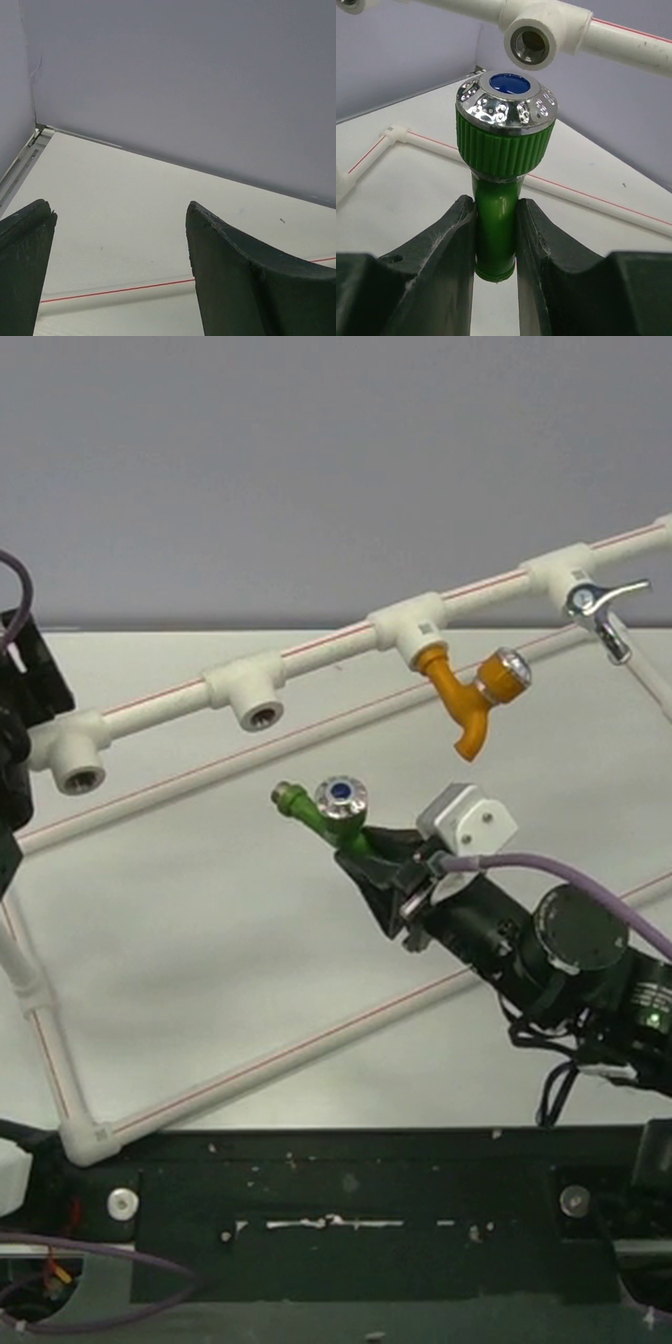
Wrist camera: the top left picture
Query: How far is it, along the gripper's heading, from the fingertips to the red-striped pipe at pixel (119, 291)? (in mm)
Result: The axial distance from the jaws to the red-striped pipe at pixel (119, 291) is 75 mm.
